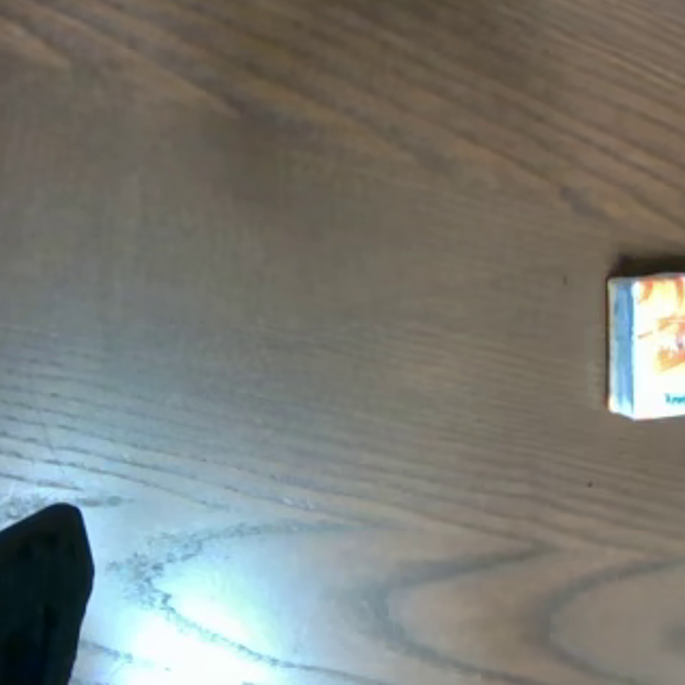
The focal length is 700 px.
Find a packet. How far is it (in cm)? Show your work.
Position in the image: (662, 374)
Opposite edges: (662, 275), (662, 415)
Size in pixels = 415 − 275 = 140 px
Actual size ≈ 7.3 cm
Depth = focal length × actual size ÷ size in pixels = 700 × 7.3 ÷ 140 = 36.5 cm
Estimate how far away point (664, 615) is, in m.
0.406
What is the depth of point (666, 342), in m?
0.363
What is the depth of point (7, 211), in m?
0.295
